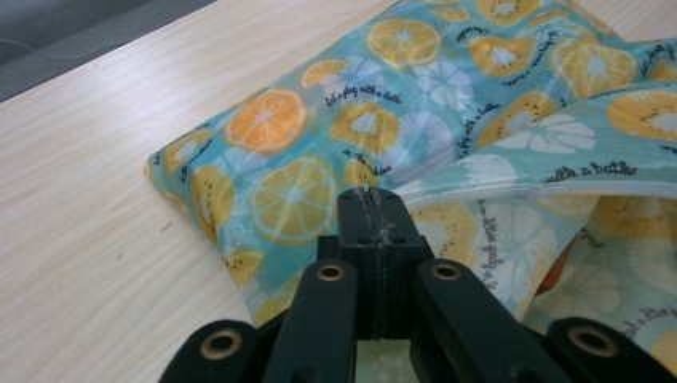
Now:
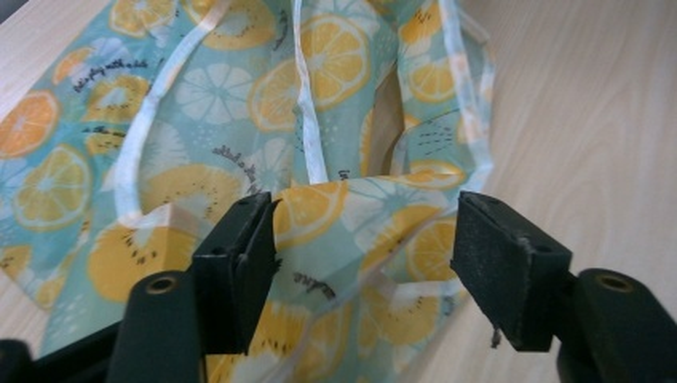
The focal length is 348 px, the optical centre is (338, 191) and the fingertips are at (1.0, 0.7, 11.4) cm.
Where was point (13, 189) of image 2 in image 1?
[249, 185]
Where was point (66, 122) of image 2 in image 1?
[314, 133]
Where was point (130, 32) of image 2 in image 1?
[388, 61]
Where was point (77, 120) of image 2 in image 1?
[327, 135]
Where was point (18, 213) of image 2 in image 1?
[254, 214]
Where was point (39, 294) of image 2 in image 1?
[259, 310]
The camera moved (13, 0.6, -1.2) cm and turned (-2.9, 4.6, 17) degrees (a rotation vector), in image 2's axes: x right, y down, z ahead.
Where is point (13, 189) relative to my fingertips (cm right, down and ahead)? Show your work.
In image 1: (249, 185)
Lens distortion: small
Without the rotation = (249, 185) rotated by (2.9, -4.6, -17) degrees = (219, 198)
Shift in x = 219 - 13 = 206 px
Pixels from centre = 219 - 338 = -119 px
Depth = (focal length * move right - pixels from centre * move ahead) / shift = (348 * 13 - (-119) * (-1.2)) / 206 = (4524 - 142.8) / 206 = 4381.2 / 206 = 21.3 cm
Right of the camera ≈ -20.1 cm
Down from the camera ≈ -0.2 cm
From the fingertips = (right, down, depth) - fingertips = (-20.1, -0.2, 21.3) - (1.0, 0.7, 11.4) = (-21.1, -0.9, 9.9) cm
Would closing now pinch that exact spot? no
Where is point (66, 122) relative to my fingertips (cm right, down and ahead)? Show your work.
In image 1: (314, 133)
Lens distortion: small
Without the rotation = (314, 133) rotated by (2.9, -4.6, -17) degrees = (267, 128)
Shift in x = 267 - 66 = 201 px
Pixels from centre = 267 - 338 = -71 px
Depth = (focal length * move right - pixels from centre * move ahead) / shift = (348 * 13 - (-71) * (-1.2)) / 201 = (4524 - 85.2) / 201 = 4438.8 / 201 = 22.1 cm
Right of the camera ≈ -17.5 cm
Down from the camera ≈ -4.5 cm
From the fingertips = (right, down, depth) - fingertips = (-17.5, -4.5, 22.1) - (1.0, 0.7, 11.4) = (-18.5, -5.2, 10.7) cm
Would closing now pinch that exact spot? no
